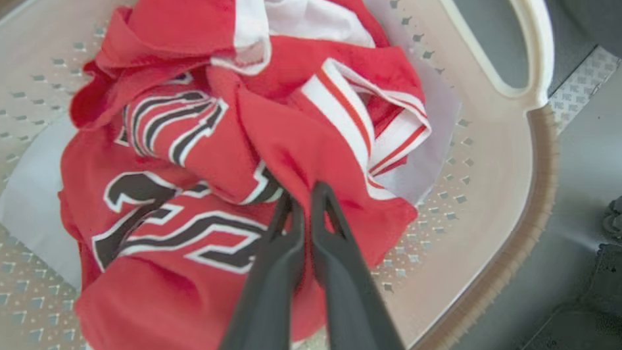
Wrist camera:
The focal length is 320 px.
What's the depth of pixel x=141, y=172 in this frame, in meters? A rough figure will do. 0.13 meters
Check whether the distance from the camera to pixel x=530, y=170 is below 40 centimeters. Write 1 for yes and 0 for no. 1
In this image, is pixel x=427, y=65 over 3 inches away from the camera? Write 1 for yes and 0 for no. 1
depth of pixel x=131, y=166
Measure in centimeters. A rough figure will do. 14 centimeters
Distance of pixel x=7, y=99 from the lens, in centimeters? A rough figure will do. 14 centimeters
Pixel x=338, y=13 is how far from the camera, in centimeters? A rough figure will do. 17 centimeters
